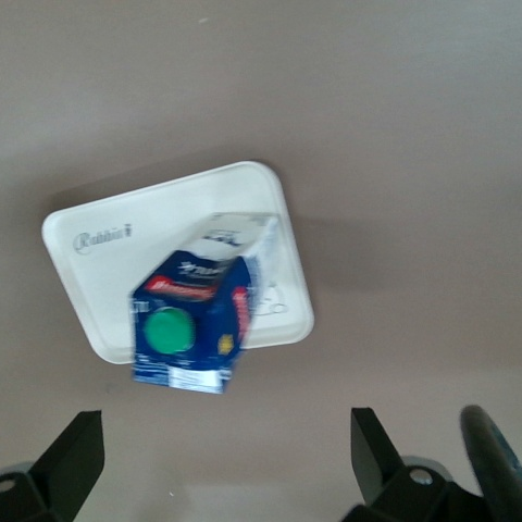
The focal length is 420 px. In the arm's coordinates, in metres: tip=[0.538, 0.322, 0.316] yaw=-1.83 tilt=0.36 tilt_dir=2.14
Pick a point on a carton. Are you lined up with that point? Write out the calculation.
Carton: pixel (193, 322)
Going straight down, the gripper lands at: (313, 212)
Gap right in the picture ≈ -0.061 m
Gap up in the picture ≈ -0.030 m
Picture right, in the arm's axes = (cos(yaw), sin(yaw)) = (cos(-1.83), sin(-1.83)) = (-0.256, -0.967)
Picture up, in the arm's axes = (-sin(yaw), cos(yaw)) = (0.967, -0.256)
Move = gap right × picture right + gap up × picture up = -0.061 × (-0.256, -0.967) + (-0.030) × (0.967, -0.256) = (-0.013, 0.067) m
Target = tip + move = (0.538, 0.322) + (-0.013, 0.067) = (0.525, 0.389) m
Length of the move = √((-0.013)² + 0.067²) = 0.068 m
Lined up (within 0.02 m)? 0.068 ≥ 0.02, so no
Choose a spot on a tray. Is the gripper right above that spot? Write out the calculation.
Tray: pixel (112, 272)
Going straight down, the gripper lands at: (313, 212)
Gap right in the picture ≈ -0.247 m
Gap up in the picture ≈ -0.088 m
Picture right, in the arm's axes = (cos(yaw), sin(yaw)) = (cos(-1.83), sin(-1.83)) = (-0.256, -0.967)
Picture up, in the arm's axes = (-sin(yaw), cos(yaw)) = (0.967, -0.256)
Move = gap right × picture right + gap up × picture up = -0.247 × (-0.256, -0.967) + (-0.088) × (0.967, -0.256) = (-0.022, 0.261) m
Target = tip + move = (0.538, 0.322) + (-0.022, 0.261) = (0.516, 0.583) m
Length of the move = √((-0.022)² + 0.261²) = 0.262 m
Lined up (within 0.02 m)? 0.262 ≥ 0.02, so no
